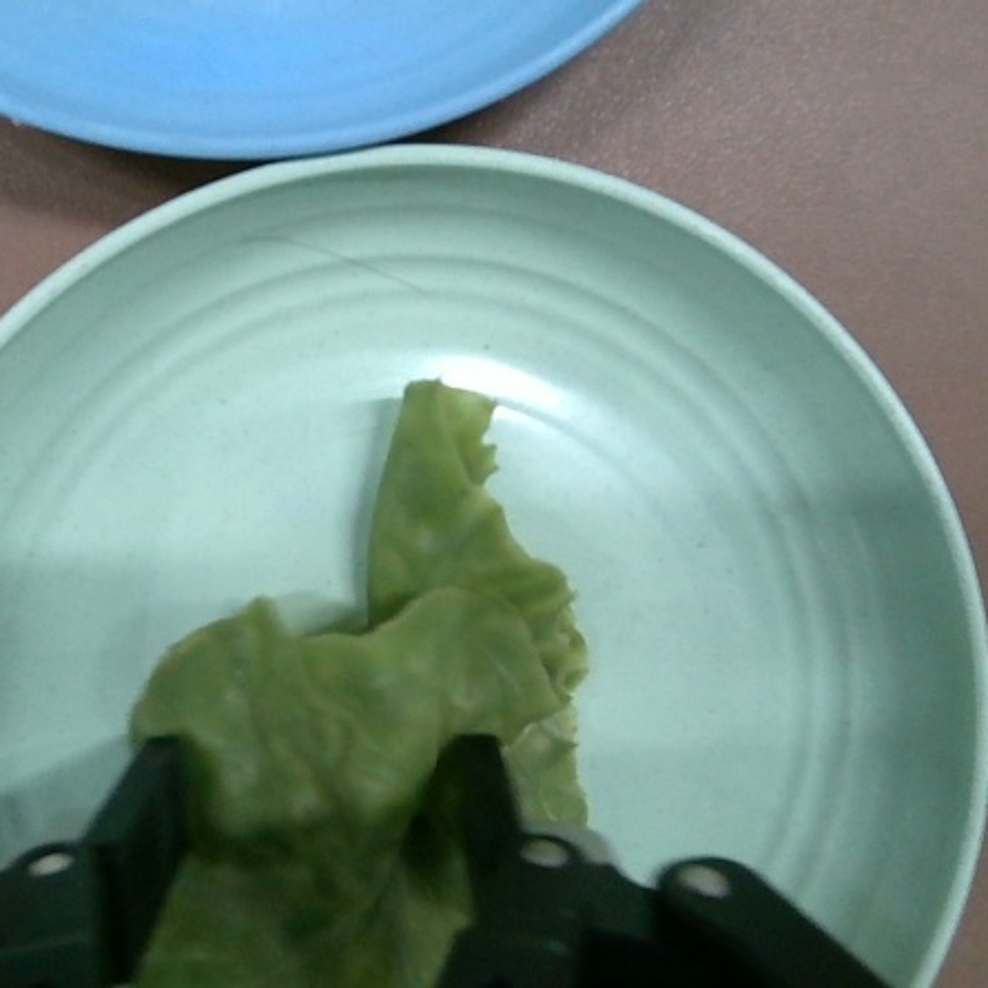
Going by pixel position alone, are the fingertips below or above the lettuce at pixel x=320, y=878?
above
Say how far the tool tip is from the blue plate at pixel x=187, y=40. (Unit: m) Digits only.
0.134
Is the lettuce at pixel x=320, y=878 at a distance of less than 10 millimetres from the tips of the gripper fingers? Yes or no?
no
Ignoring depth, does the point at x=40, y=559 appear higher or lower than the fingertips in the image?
higher
